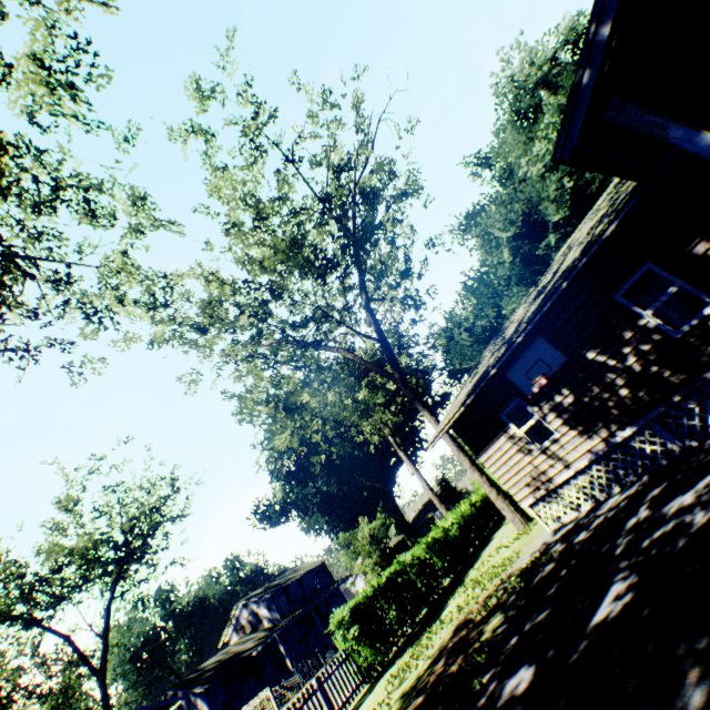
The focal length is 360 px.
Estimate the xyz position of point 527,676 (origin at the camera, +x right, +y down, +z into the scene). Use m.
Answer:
(2.55, 4.75, 5.25)

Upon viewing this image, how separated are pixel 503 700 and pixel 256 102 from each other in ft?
63.2

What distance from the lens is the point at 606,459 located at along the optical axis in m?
10.0

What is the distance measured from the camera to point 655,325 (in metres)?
8.41

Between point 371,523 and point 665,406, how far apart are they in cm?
5845

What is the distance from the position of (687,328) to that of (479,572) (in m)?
11.5

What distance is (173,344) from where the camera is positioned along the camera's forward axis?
20.2 meters

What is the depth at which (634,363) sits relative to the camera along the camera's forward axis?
8.90 metres

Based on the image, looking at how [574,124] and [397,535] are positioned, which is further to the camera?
[397,535]

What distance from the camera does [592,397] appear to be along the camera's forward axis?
9797 mm

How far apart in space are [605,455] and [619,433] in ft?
2.88

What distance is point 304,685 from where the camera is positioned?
27.0 meters

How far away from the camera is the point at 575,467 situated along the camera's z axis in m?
10.5

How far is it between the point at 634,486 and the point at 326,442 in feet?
125

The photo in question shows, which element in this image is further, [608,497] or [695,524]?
[608,497]

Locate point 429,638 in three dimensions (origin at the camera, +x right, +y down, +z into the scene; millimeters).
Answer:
(2345, 8876, 11117)

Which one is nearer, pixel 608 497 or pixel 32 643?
pixel 608 497

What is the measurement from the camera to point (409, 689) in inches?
337

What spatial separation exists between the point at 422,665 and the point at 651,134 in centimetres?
1222

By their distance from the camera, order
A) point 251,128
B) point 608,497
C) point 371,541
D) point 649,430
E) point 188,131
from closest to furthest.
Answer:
point 649,430
point 608,497
point 188,131
point 251,128
point 371,541

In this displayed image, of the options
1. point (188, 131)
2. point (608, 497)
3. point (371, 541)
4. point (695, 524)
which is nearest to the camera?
point (695, 524)

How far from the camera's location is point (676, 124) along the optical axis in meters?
3.93

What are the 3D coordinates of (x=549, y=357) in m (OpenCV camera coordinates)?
(5.52, 0.08, 10.06)
